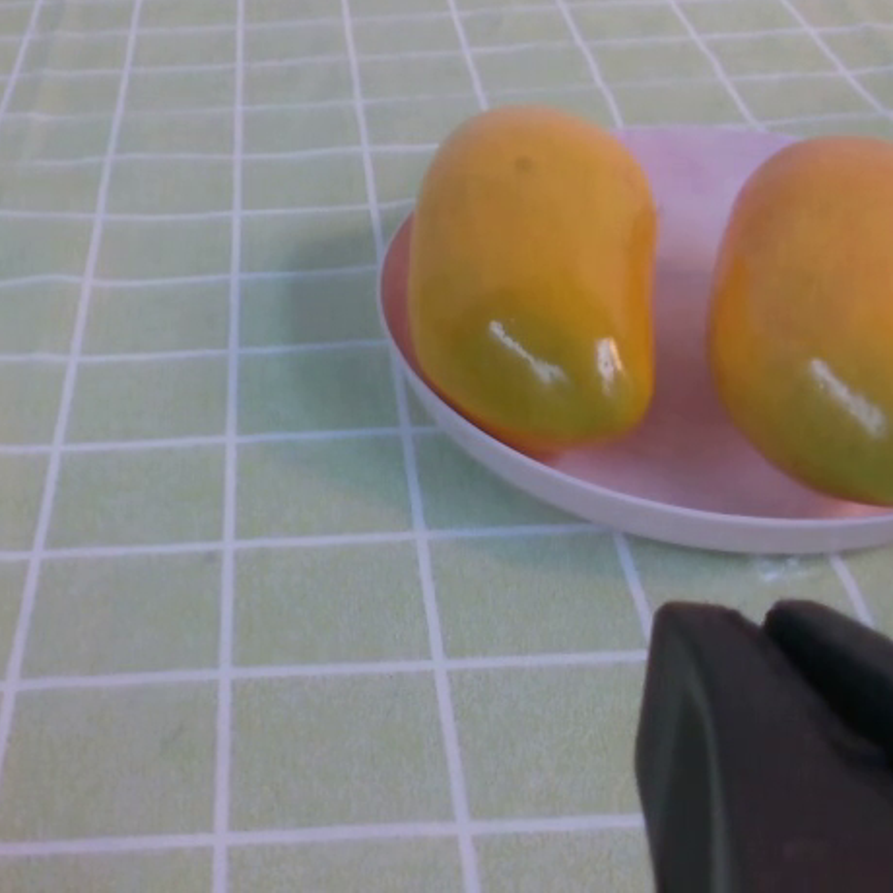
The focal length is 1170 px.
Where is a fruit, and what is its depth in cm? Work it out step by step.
Location: (534, 222)
Edge pixels: (408, 276), (651, 282)
Span in pixels = √((651 - 408)² + (282 - 276)²) = 243 px
Physical span ≈ 6.0 cm
Distance = focal length × physical span / span in pixels = 1170 × 6.0 / 243 = 28.9 cm
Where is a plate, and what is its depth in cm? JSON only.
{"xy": [684, 484], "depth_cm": 29.4}
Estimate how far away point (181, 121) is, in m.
0.462
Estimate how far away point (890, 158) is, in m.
0.291
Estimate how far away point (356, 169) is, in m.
0.428
